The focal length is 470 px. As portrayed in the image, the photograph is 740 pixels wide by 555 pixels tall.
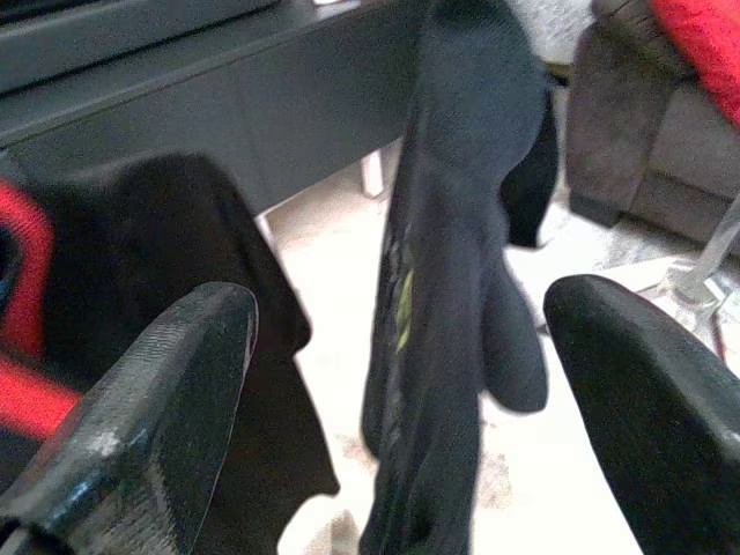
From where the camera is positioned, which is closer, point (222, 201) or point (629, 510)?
point (629, 510)

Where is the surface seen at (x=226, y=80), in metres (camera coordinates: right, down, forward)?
(-0.254, -0.339, 0.808)

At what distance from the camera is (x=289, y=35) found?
0.834 m

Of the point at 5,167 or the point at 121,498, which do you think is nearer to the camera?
the point at 121,498

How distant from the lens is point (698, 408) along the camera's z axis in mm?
60

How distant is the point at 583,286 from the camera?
91 mm

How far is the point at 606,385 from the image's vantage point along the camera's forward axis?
81mm

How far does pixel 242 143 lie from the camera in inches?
34.55

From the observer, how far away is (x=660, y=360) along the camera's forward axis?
6.8 cm

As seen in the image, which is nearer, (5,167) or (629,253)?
(5,167)

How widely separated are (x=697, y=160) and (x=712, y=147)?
0.105 ft

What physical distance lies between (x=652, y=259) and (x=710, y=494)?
1191 mm

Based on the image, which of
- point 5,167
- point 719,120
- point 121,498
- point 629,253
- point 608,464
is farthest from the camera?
point 629,253

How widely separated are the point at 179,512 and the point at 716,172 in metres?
1.056

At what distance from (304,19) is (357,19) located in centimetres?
10.4

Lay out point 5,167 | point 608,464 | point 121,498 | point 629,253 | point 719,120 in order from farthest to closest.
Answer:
point 629,253
point 719,120
point 5,167
point 608,464
point 121,498

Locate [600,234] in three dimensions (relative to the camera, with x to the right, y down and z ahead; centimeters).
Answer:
(56.4, -10.5, 115.7)

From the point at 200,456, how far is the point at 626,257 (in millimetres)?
1200

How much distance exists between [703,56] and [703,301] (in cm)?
45.4

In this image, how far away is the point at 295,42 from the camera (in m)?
0.845

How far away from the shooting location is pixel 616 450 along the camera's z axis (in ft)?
0.253

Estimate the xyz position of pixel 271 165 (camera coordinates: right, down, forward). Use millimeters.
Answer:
(-203, -220, 936)

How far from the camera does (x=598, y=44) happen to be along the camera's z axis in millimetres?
929
